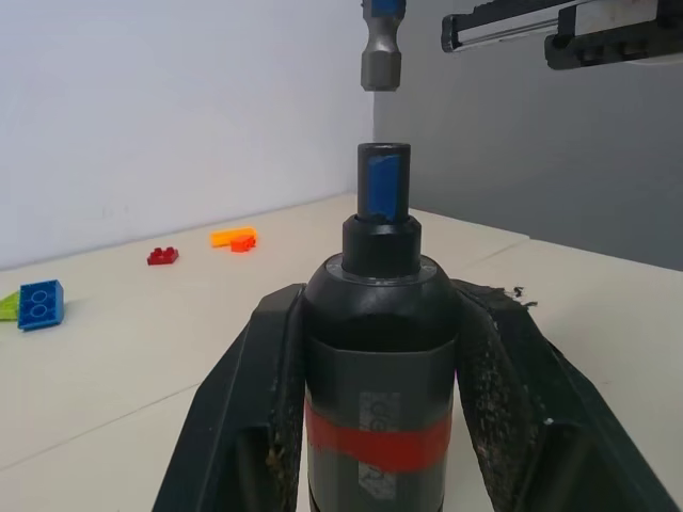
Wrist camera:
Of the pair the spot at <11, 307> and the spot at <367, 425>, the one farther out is the spot at <11, 307>.
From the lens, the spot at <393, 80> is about 8.0 cm away.
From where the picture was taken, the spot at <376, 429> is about 8.2 cm away.
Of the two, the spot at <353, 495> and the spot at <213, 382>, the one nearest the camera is the spot at <213, 382>.
